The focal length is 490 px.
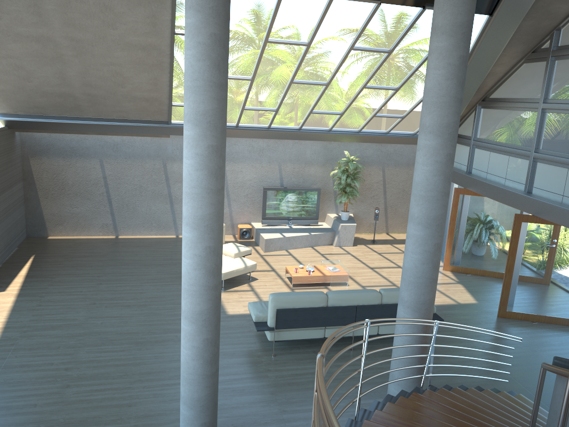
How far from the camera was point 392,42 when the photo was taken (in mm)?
8588

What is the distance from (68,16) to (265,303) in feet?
17.5

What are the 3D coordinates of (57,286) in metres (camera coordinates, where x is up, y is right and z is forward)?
(-1.38, -4.31, 9.35)

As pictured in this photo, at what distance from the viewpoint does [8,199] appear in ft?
35.2

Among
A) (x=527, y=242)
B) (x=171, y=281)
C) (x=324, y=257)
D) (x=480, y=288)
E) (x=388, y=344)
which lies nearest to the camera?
(x=388, y=344)

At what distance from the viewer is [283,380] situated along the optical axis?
22.0 feet

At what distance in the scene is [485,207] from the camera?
36.2ft

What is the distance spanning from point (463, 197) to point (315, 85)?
4255 mm

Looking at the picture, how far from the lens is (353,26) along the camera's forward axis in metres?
8.07

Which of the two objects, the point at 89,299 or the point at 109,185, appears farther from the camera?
the point at 109,185

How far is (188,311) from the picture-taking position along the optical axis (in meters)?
4.65

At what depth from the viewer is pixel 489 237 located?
439 inches

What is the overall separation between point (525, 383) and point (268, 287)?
15.9ft

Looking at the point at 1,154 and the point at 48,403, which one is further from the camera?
the point at 1,154

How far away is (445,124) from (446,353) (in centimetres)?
434

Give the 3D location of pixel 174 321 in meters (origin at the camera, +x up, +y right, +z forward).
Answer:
(-1.79, -1.83, 8.22)

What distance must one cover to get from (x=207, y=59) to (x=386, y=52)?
5565mm

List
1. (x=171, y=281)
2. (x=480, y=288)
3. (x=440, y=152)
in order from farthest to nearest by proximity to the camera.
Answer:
(x=480, y=288) → (x=171, y=281) → (x=440, y=152)

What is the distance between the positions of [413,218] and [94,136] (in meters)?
9.34

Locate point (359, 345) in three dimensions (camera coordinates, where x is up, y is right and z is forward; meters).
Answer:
(-2.08, 1.19, 7.77)

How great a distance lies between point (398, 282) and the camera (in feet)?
34.9

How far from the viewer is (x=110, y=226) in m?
12.6

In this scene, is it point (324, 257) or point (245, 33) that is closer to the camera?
point (245, 33)
